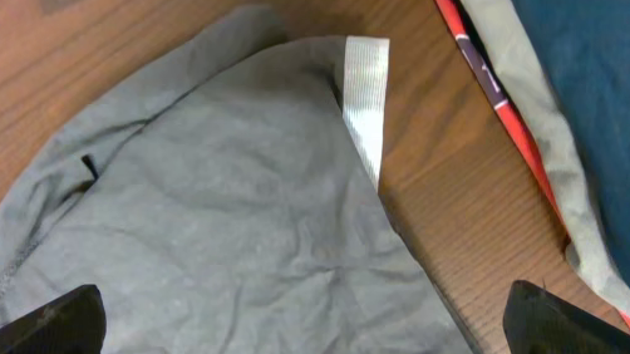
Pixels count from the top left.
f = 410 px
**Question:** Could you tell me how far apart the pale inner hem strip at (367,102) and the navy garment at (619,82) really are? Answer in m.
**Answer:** 0.120

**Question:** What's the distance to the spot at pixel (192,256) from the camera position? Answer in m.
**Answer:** 0.252

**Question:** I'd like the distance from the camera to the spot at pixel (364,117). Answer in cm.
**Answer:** 22.0

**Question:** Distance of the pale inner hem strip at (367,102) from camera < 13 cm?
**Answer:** No

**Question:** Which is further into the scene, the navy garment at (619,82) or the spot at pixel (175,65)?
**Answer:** spot at pixel (175,65)

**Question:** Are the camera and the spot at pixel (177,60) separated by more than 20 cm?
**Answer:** Yes

